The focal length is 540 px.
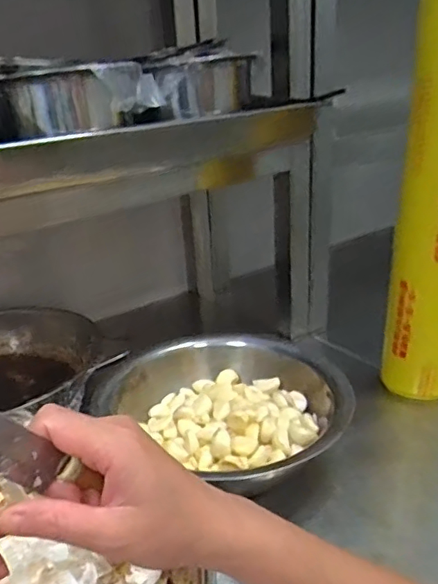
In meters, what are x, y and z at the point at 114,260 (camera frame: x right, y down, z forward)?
(-0.222, -0.066, 1.140)

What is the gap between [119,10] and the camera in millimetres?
955

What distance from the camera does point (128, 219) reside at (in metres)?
1.102

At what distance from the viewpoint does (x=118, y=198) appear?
109.4 centimetres

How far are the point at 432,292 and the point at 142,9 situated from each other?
2.227ft

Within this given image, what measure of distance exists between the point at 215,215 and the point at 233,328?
0.246 metres

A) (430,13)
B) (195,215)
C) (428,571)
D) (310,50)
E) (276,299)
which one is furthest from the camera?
(195,215)

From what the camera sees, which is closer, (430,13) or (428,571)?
(428,571)

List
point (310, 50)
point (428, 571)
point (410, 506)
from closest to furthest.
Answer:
point (428, 571)
point (410, 506)
point (310, 50)

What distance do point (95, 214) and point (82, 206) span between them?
0.108 feet

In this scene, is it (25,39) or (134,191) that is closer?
(25,39)

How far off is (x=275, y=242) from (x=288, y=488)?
411 millimetres

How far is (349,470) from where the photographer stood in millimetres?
601

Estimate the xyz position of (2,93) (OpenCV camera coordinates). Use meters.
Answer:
(-0.211, -0.192, 0.526)

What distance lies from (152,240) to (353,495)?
68.2 cm

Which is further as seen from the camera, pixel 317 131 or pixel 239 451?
pixel 317 131

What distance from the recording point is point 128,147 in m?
1.047

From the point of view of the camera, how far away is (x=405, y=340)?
70.0 cm

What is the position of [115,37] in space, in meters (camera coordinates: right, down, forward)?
(-0.185, -0.447, 0.978)

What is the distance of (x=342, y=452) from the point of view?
642 mm

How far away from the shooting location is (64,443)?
26.9 centimetres

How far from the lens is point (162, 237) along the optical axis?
1086 millimetres

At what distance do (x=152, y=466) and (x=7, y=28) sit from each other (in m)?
0.908
